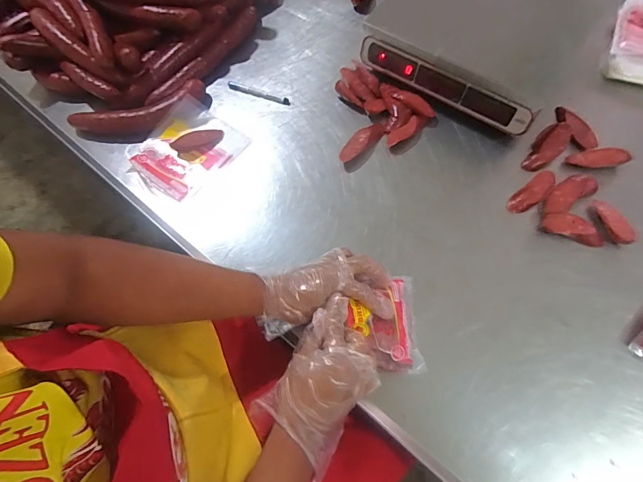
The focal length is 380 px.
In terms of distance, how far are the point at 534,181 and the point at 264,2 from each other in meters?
0.69

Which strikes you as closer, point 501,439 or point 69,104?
point 501,439

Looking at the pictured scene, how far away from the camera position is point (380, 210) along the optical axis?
659 mm

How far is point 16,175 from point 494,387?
1.95m

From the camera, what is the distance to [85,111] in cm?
74.7

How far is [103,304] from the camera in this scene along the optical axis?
0.42 metres

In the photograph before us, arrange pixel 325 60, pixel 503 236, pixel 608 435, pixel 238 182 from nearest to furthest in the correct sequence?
1. pixel 608 435
2. pixel 503 236
3. pixel 238 182
4. pixel 325 60

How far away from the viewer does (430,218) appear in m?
0.66

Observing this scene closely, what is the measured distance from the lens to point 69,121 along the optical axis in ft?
2.38

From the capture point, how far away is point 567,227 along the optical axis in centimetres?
62.2

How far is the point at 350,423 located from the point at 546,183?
0.52m

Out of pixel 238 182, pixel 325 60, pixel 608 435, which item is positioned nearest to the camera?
pixel 608 435

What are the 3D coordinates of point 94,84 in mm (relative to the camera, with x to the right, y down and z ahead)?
(-426, -294, 713)

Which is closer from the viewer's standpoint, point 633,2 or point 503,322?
point 503,322

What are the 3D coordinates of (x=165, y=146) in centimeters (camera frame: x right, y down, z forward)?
(-29.9, -18.0, 72.6)

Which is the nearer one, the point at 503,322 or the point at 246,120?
the point at 503,322

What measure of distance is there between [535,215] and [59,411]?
700 mm

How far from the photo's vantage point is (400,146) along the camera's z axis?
711 mm

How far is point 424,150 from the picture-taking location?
0.71 metres

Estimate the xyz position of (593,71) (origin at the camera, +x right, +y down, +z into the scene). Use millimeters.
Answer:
(543, -339, 758)

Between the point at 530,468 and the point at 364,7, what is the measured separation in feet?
3.04

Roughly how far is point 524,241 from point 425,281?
0.621 feet

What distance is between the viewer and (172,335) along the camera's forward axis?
1.684 feet
